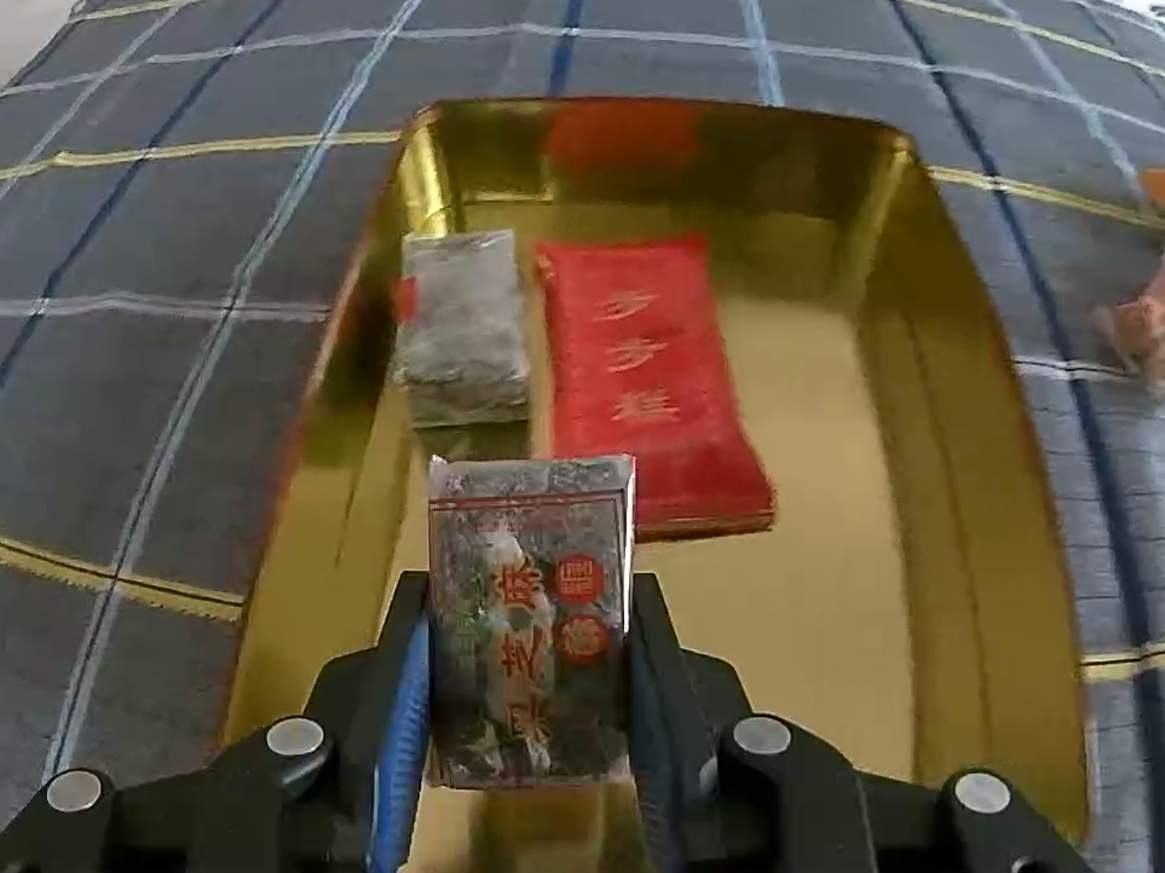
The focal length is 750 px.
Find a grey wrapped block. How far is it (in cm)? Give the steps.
Pixel: (462, 344)
Edge pixels: (395, 335), (525, 326)
Apparent size = sqrt((525 - 395)^2 + (335 - 326)^2) = 130 px
Real size: about 3.7 cm
Depth = focal length * real size / apparent size = 750 * 3.7 / 130 = 21.3 cm
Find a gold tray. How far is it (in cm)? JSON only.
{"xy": [946, 553], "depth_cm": 18.7}
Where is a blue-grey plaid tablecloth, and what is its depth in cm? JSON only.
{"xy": [51, 335], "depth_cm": 26.3}
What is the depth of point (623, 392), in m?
0.209
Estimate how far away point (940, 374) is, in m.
0.206
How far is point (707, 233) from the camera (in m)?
0.266
